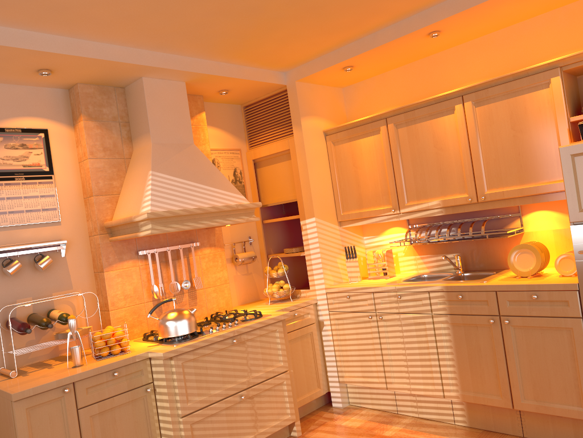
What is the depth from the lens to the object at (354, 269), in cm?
408.9
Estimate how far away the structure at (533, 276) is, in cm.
316.3
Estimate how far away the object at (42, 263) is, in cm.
311.6
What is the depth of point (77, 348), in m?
2.77
